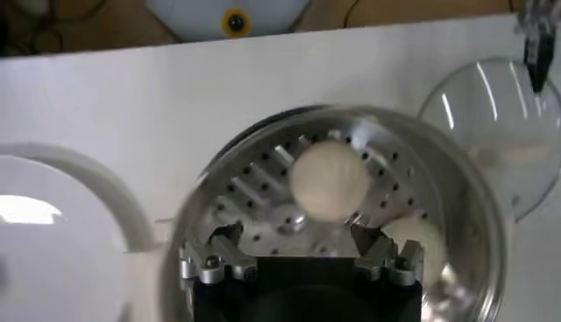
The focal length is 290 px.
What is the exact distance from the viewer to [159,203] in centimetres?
42.0

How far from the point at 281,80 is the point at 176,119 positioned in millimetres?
159

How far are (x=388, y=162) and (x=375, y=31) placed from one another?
9.47 inches

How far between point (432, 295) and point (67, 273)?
48.0 centimetres

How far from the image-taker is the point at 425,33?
44.9 cm

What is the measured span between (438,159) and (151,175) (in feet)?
1.195

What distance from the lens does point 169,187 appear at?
1.370 feet

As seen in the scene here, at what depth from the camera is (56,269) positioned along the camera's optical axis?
16.07 inches

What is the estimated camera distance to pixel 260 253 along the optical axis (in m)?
0.296

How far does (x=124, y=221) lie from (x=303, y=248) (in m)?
0.274

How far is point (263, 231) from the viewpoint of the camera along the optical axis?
29.3cm

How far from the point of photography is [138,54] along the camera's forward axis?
0.387 meters

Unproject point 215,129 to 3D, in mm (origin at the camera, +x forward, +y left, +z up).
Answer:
(414, 98, 50)

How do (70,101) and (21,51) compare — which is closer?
(70,101)

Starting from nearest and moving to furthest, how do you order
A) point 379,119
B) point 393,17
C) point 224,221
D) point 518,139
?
point 379,119, point 224,221, point 518,139, point 393,17

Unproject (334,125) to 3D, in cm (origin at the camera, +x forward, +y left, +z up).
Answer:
(28.5, -5.0, 3.8)

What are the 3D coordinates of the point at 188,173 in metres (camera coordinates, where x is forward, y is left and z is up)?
(0.418, 0.137, -0.013)

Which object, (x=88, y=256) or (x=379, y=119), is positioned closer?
(x=379, y=119)

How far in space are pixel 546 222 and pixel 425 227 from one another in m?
0.388

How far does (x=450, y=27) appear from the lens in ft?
1.490

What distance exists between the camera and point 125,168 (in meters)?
0.406

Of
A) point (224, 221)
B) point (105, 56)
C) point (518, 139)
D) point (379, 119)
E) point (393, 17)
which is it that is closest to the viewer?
point (379, 119)

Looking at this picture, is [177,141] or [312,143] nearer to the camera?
[312,143]
